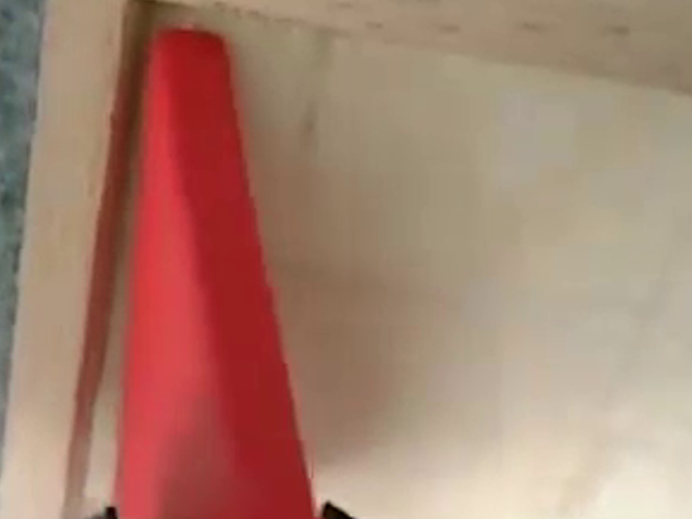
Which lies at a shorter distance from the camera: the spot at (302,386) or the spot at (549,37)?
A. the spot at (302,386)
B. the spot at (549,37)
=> B. the spot at (549,37)
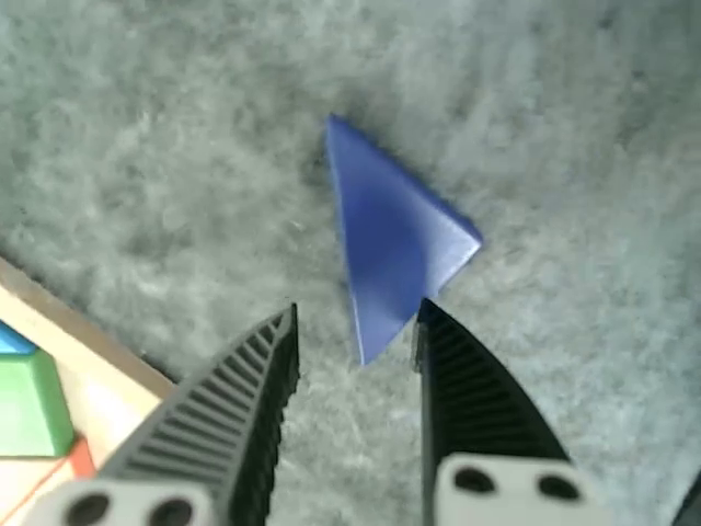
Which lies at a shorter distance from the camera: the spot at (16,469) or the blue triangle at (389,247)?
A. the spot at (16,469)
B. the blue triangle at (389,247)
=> B. the blue triangle at (389,247)
